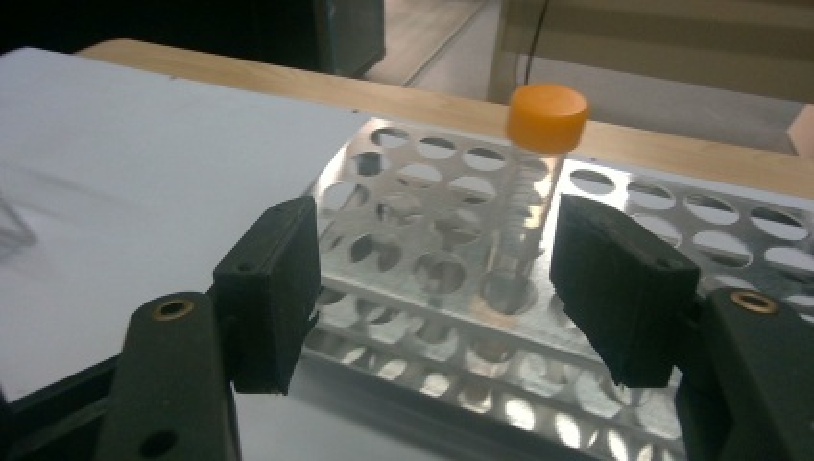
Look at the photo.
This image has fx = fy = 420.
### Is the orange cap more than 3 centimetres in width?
no

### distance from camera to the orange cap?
10.9 centimetres

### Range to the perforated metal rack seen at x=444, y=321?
12.0 centimetres

